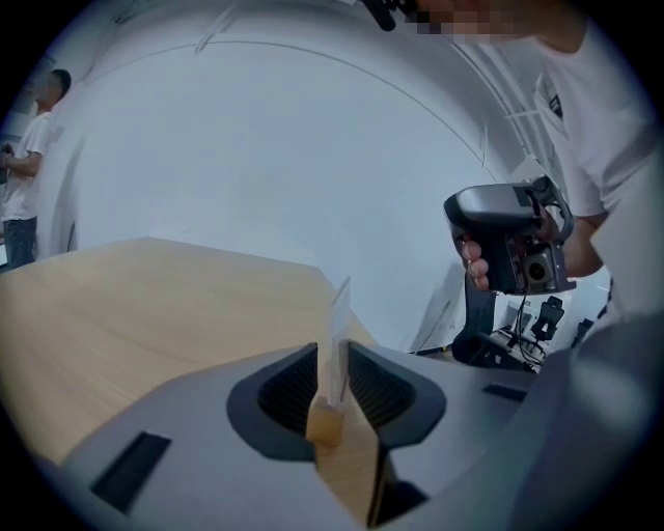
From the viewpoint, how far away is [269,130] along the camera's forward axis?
0.606 m

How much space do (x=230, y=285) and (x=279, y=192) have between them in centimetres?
53.9

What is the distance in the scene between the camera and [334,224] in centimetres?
82.1

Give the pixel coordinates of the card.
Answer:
[337, 332]

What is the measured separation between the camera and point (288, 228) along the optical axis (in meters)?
0.764

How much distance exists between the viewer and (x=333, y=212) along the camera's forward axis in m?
0.802

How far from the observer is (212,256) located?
54.5 centimetres

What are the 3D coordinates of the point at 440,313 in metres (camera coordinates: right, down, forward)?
(1.021, 0.457, 1.282)

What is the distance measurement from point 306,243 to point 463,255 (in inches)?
29.08

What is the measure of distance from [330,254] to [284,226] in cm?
28.4

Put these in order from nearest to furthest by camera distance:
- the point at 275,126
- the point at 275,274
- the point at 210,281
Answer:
1. the point at 210,281
2. the point at 275,274
3. the point at 275,126

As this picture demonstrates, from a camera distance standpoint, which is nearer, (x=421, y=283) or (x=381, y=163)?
(x=381, y=163)

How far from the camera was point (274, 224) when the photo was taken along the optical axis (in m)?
0.739

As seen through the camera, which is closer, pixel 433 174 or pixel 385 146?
pixel 385 146

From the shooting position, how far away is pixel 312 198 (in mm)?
756

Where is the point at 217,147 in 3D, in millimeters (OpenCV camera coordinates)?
(-569, -584, 560)

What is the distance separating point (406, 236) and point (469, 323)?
0.767m

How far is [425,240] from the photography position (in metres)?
1.018
